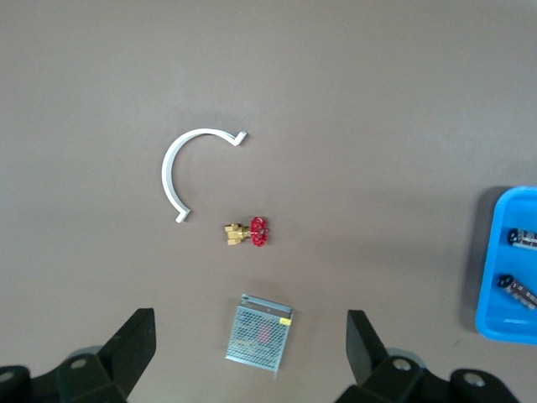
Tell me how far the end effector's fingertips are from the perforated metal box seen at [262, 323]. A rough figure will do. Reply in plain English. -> I estimate 45 centimetres.
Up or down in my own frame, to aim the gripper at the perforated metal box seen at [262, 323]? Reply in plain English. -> Go down.
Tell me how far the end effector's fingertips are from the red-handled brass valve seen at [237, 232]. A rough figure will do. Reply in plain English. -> I estimate 41 centimetres.
